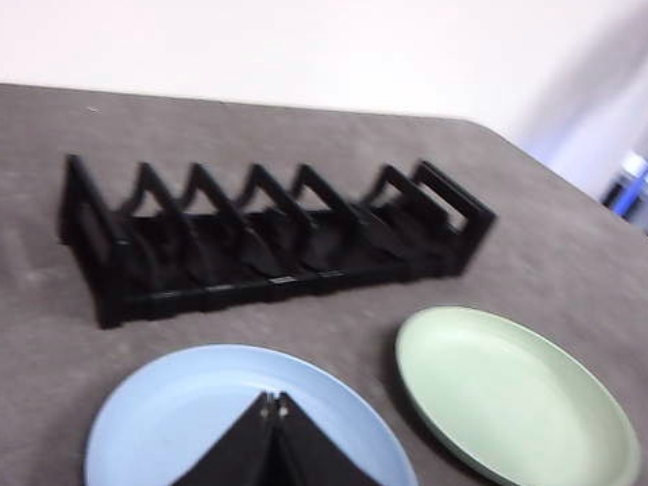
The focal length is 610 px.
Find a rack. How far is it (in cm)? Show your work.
Pixel: (270, 235)
Edge pixels: (60, 241), (478, 247)
Size in the image = √((478 - 60)² + (247 - 241)²) = 418 px
Actual size ≈ 41.0 cm
Depth = focal length × actual size / size in the image = 610 × 41.0 / 418 = 59.8 cm
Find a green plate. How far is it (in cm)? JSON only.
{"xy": [513, 397], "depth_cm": 52.1}
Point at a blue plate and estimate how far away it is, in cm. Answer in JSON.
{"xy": [184, 412], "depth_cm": 40.4}
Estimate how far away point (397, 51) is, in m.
0.99
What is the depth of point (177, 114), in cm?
78.5
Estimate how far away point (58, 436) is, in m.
0.37
